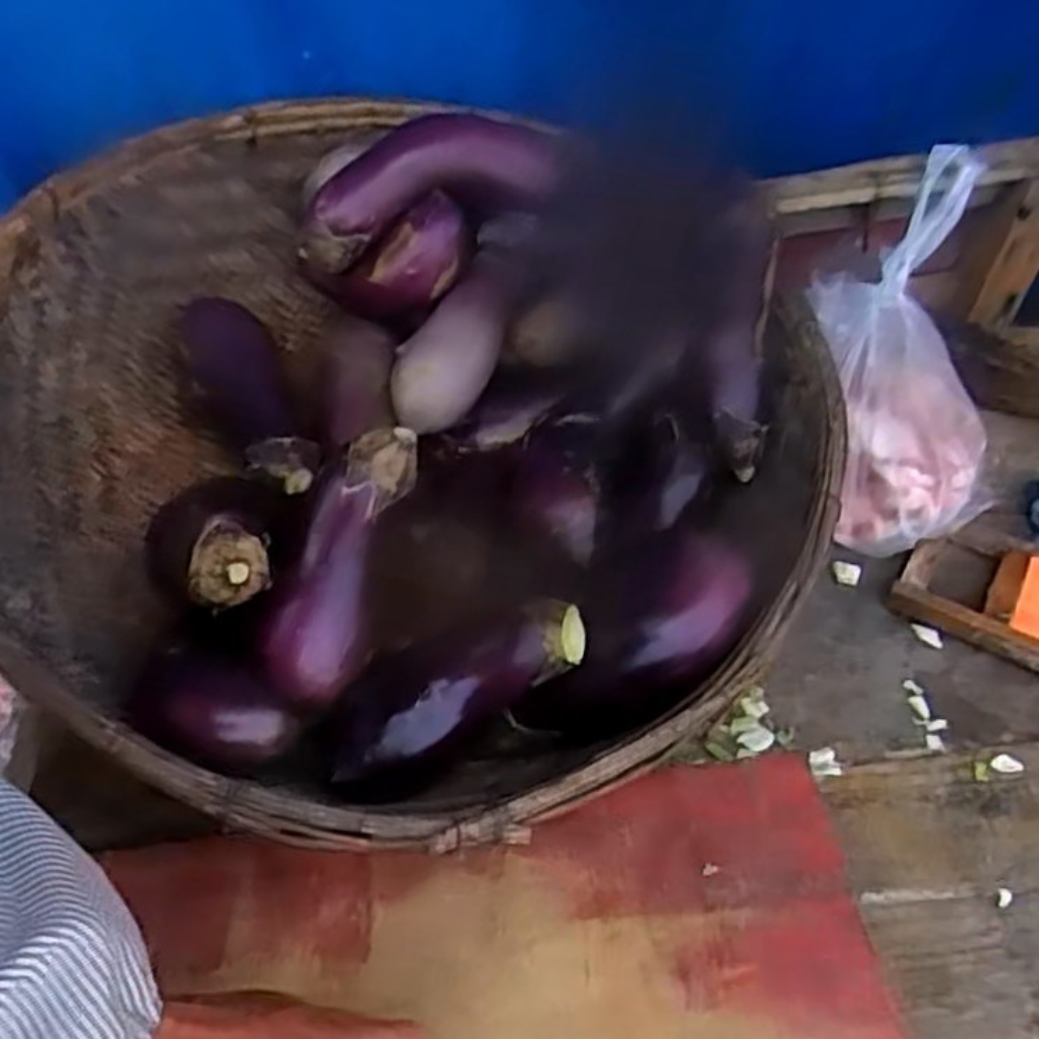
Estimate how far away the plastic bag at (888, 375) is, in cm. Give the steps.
Opposite edges: (933, 148), (939, 536)
Real size ≈ 24.3 cm
Size in pixels = √((939 - 933)² + (536 - 148)²) = 388 px
Focal length ≈ 940 px
Distance = focal length × real size / size in pixels = 940 × 24.3 / 388 = 58.9 cm
